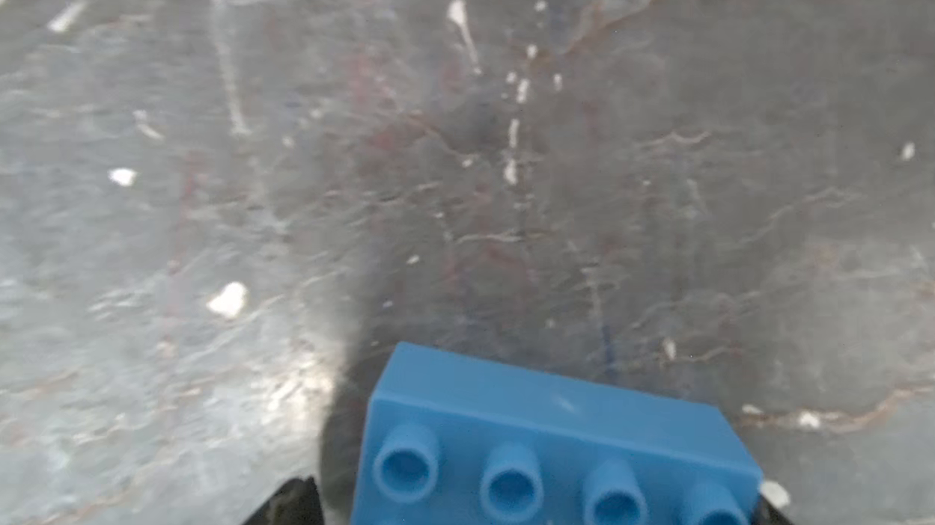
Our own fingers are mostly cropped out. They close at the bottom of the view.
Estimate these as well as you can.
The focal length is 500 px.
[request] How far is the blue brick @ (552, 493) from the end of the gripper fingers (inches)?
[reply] 0.8 inches
